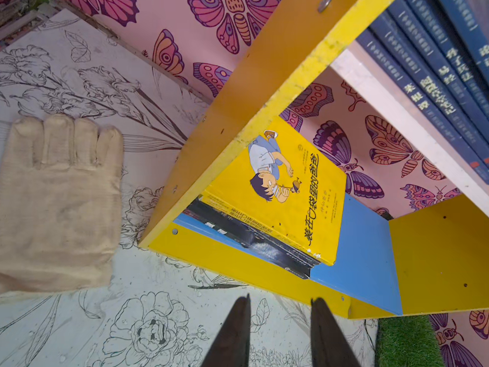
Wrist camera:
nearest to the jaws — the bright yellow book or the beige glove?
bright yellow book

